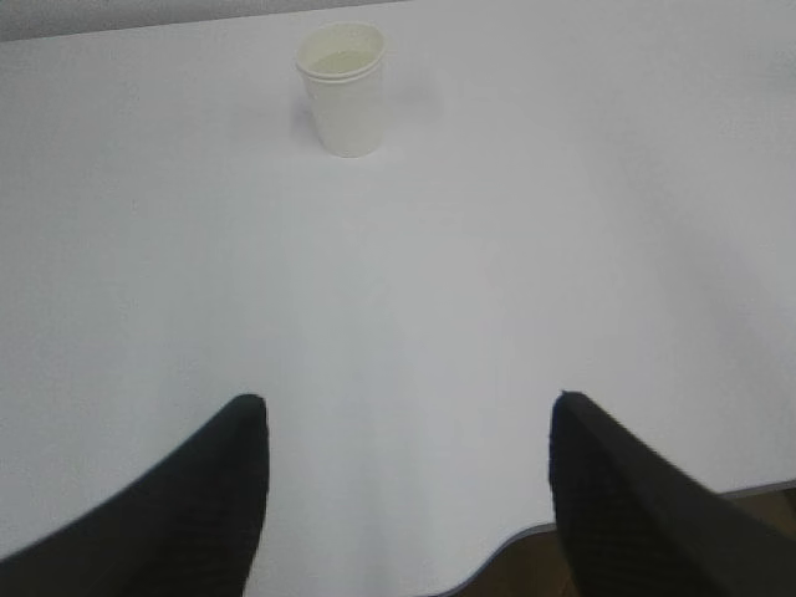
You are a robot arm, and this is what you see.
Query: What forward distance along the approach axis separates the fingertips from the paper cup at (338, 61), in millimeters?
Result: Approx. 430 millimeters.
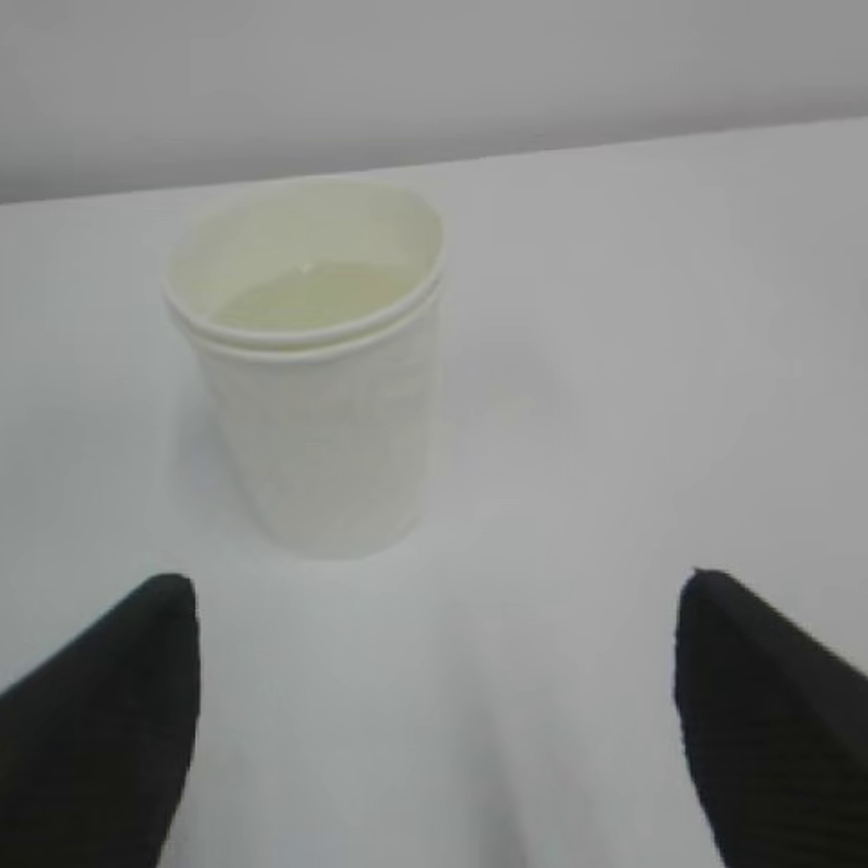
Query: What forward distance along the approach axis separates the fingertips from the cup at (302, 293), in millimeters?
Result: Approx. 140 millimeters.
